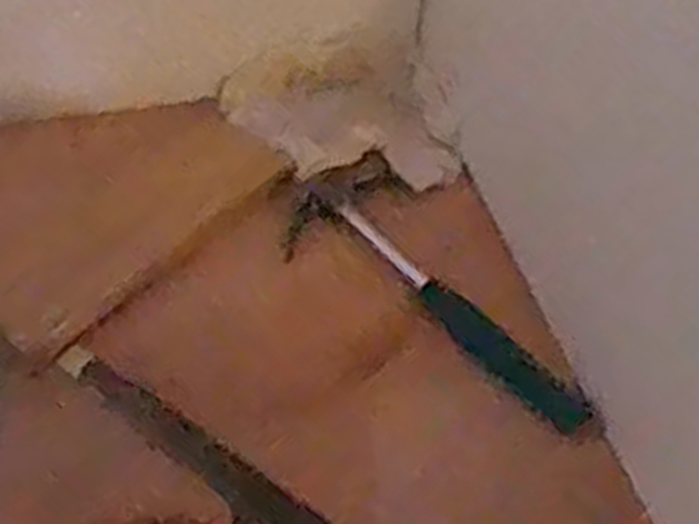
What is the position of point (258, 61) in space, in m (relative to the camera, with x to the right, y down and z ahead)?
(-0.070, -0.155, 0.873)

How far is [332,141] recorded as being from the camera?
0.812 meters

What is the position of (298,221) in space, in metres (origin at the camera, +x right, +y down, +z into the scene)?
(-0.034, -0.027, 0.760)

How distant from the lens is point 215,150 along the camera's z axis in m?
0.807

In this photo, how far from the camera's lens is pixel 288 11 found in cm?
86.3

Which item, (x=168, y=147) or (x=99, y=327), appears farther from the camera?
(x=168, y=147)

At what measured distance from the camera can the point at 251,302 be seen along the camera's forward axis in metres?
0.714

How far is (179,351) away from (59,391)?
0.073 metres

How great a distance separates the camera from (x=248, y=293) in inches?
28.31

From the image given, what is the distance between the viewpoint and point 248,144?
2.657 feet

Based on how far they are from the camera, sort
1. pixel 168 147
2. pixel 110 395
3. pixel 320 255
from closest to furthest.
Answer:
pixel 110 395 → pixel 320 255 → pixel 168 147

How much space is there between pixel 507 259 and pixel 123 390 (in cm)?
26.1

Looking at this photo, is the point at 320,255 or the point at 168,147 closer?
the point at 320,255

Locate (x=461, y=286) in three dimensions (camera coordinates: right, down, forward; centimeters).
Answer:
(7.1, 1.5, 72.4)

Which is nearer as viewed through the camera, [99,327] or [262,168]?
[99,327]

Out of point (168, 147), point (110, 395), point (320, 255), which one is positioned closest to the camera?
point (110, 395)

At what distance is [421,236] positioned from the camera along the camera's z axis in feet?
2.481

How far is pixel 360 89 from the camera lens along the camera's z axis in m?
0.861

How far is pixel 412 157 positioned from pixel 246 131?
12.1 cm

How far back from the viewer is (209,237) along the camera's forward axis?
0.749 m

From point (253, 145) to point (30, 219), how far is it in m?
0.162

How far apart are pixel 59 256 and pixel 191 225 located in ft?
0.284

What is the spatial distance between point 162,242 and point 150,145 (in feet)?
0.360
